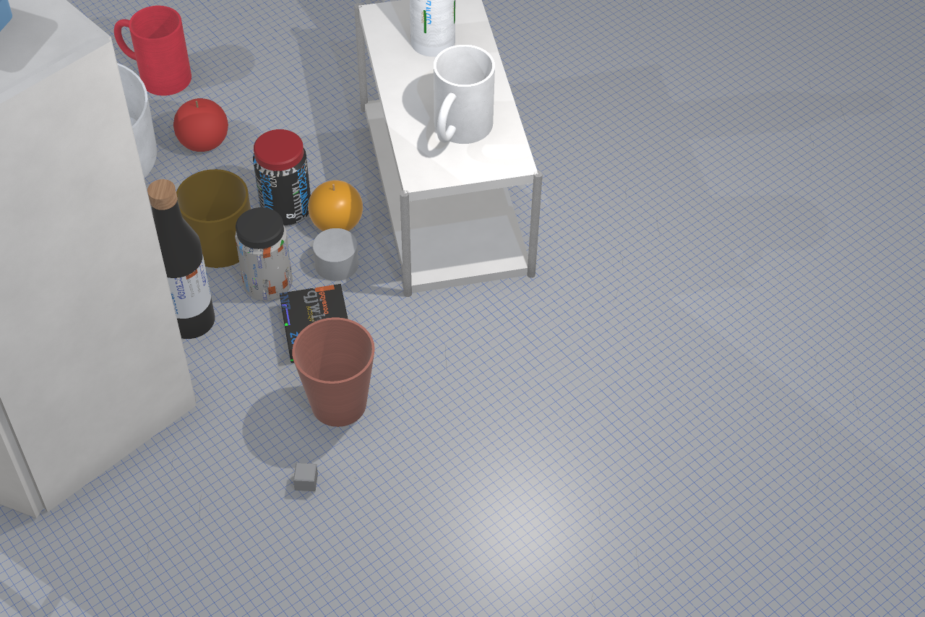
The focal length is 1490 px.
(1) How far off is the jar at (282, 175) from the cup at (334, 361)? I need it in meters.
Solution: 0.26 m.
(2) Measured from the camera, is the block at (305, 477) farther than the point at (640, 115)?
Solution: No.
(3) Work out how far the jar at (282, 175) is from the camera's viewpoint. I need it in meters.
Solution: 1.82 m.
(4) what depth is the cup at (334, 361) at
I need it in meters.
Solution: 1.71 m.
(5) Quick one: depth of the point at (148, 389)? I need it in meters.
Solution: 1.63 m.
